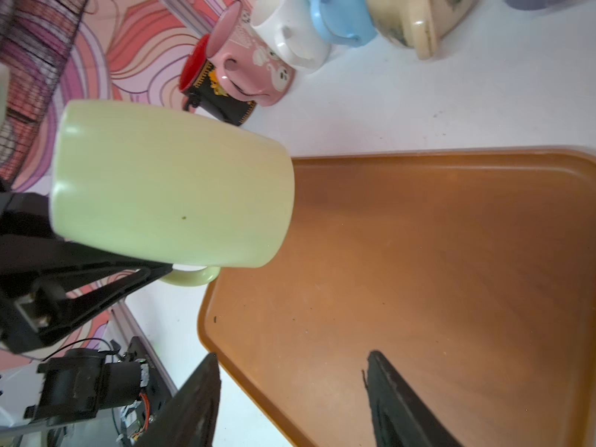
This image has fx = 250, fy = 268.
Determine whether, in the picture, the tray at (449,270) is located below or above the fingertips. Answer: In the picture, the tray at (449,270) is above the fingertips.
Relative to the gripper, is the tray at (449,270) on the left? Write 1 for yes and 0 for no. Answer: 0
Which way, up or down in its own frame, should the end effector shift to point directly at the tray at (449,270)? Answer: Move down.
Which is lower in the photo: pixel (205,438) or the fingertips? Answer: Pixel (205,438) is lower in the photo.
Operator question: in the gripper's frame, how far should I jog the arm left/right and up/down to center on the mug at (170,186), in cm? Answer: Shift 5.7 centimetres left and 5.0 centimetres up.
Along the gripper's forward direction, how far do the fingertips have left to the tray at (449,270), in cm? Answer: The tray at (449,270) is 10.2 centimetres ahead.
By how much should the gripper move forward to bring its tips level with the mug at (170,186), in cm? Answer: I'd say 4.8 centimetres.
